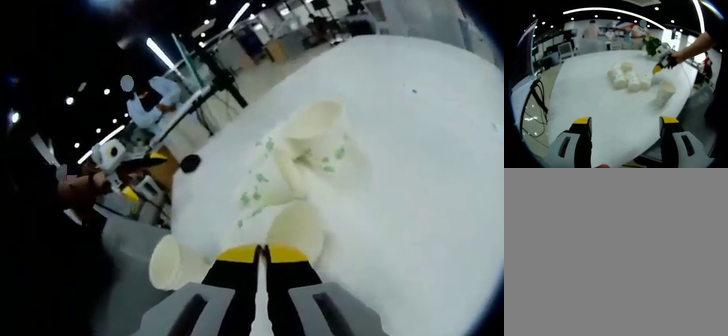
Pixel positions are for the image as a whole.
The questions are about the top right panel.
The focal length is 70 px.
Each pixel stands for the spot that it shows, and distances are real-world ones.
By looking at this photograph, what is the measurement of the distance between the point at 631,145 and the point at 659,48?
17.83 inches

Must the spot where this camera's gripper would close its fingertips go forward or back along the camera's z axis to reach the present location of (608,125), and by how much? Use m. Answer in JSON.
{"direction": "forward", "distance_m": 0.082}

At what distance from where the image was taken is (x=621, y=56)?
81.9 cm

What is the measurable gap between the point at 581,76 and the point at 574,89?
0.124 meters

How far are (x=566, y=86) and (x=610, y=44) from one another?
283.0cm

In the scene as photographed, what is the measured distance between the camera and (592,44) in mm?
961

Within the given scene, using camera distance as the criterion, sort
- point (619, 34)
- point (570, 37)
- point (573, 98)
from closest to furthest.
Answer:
point (573, 98) < point (570, 37) < point (619, 34)

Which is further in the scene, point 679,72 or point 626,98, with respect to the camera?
point 679,72

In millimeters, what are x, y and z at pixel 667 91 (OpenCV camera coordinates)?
(154, 19, 224)

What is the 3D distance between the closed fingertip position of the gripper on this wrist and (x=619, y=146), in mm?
119

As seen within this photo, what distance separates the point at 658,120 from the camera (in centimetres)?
22.3

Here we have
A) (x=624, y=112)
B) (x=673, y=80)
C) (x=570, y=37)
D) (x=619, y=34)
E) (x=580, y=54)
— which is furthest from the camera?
(x=619, y=34)

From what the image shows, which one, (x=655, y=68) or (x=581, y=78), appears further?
(x=581, y=78)

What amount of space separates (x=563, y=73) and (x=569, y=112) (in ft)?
1.347

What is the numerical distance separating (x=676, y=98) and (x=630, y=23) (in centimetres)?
581.6

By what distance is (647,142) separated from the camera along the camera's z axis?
0.161 metres

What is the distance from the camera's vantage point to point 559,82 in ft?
1.145

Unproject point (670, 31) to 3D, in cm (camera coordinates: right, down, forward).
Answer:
(331.6, -378.1, 340.9)

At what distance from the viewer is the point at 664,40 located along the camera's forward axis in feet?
13.408

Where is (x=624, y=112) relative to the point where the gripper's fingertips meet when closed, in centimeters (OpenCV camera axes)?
(0.7, 4.4, 12.7)

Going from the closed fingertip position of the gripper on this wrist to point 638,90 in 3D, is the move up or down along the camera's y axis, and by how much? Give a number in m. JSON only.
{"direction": "up", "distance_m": 0.027}

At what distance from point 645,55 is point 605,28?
437.3cm

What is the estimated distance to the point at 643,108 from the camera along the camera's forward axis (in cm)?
26.9

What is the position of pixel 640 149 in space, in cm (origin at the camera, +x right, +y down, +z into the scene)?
(4.9, 17.6, 14.7)

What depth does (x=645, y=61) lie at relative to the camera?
76.3 cm

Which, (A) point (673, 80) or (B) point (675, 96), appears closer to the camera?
(B) point (675, 96)

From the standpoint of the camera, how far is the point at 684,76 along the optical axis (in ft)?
1.909
